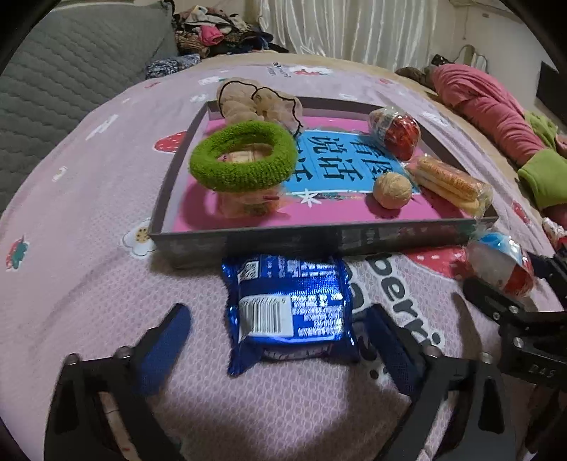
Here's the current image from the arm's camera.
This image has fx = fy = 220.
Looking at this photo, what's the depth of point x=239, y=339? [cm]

about 9.7cm

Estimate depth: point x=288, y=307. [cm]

about 10.1cm

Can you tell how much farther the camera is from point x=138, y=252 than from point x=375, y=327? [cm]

about 3.9cm

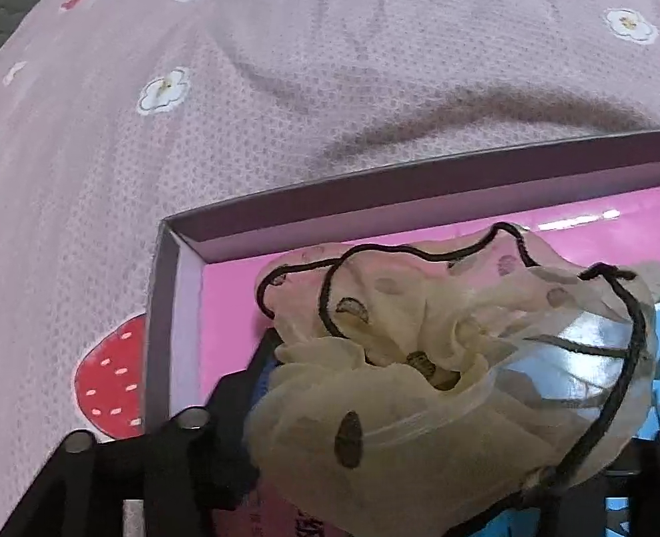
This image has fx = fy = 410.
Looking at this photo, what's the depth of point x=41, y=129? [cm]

about 22.7cm

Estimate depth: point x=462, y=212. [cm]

about 13.7cm

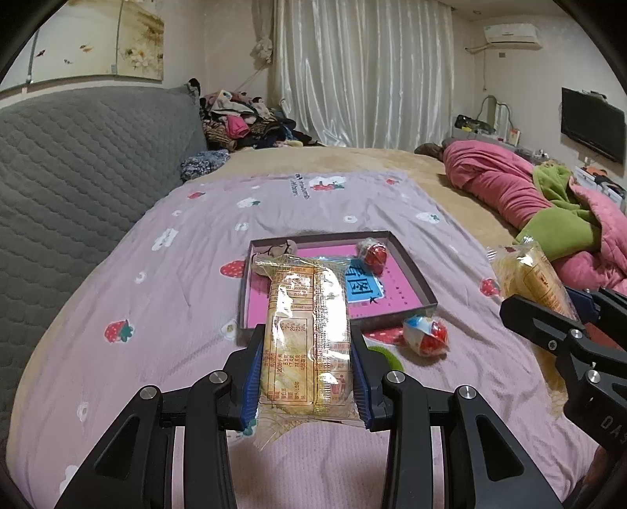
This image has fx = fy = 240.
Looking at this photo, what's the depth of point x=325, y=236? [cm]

about 50.5cm

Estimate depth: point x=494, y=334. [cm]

about 29.9cm

